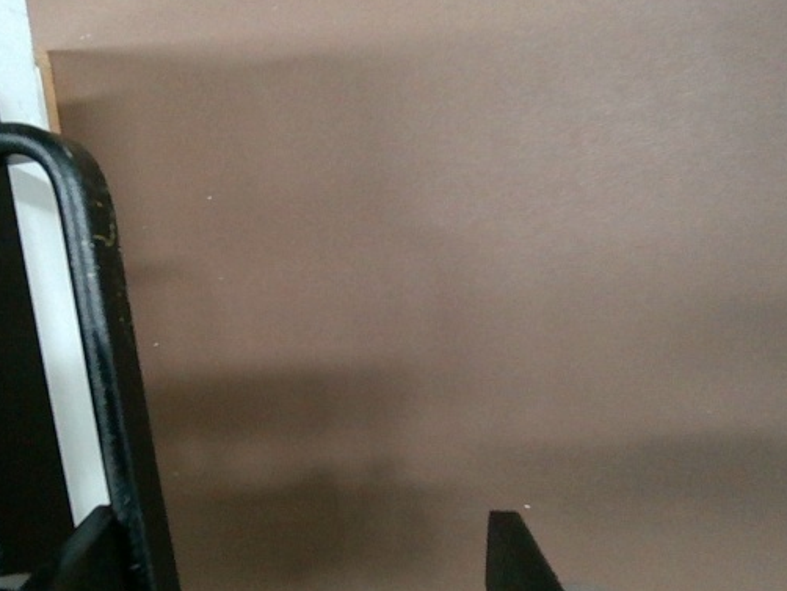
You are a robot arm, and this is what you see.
* **left/right shift for the black handle located at x=101, y=387:** 2 inches to the left.
* **the black handle located at x=101, y=387 depth estimate:** 5 inches.
